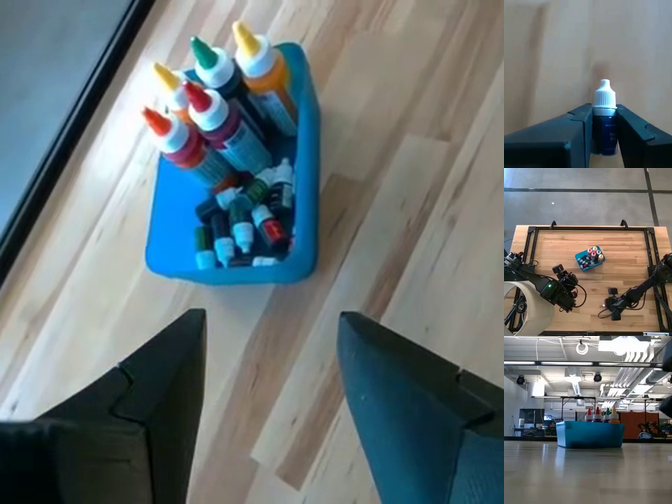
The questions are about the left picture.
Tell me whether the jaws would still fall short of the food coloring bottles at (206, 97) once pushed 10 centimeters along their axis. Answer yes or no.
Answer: Yes
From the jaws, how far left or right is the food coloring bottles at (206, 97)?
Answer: Left: 3.4 centimeters
